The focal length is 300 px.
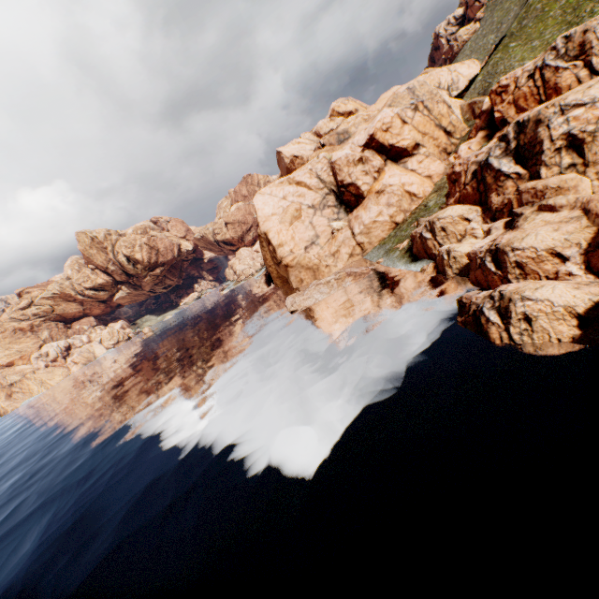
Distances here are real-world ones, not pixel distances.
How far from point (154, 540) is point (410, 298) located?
24.2 metres

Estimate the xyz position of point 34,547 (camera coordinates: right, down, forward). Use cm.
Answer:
(-1770, 1652, 1998)

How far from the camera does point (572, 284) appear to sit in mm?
15344

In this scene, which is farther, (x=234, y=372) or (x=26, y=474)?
(x=26, y=474)

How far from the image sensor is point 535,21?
6097cm

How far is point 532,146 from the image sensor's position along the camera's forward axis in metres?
23.2

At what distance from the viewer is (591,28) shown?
35781 millimetres

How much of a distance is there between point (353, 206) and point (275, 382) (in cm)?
4593

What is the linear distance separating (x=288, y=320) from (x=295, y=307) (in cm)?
250

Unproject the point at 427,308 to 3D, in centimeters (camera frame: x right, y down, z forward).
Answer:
(1006, 70, 2358)

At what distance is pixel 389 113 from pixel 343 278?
36.9m

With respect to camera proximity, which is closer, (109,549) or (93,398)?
(109,549)

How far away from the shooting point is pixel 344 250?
175 ft

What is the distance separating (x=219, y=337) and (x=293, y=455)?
35.7 m

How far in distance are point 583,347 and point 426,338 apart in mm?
7828

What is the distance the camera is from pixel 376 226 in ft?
163

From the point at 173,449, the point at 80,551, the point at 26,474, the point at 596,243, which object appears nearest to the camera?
the point at 596,243

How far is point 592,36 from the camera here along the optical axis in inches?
1404

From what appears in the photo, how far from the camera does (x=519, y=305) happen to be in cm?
1543

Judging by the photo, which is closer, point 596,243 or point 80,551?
point 596,243

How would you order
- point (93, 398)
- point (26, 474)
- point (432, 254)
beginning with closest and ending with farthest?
point (432, 254), point (26, 474), point (93, 398)

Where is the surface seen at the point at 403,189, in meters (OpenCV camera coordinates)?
(17.94, -18.91, 51.50)

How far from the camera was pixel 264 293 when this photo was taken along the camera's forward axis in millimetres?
66688
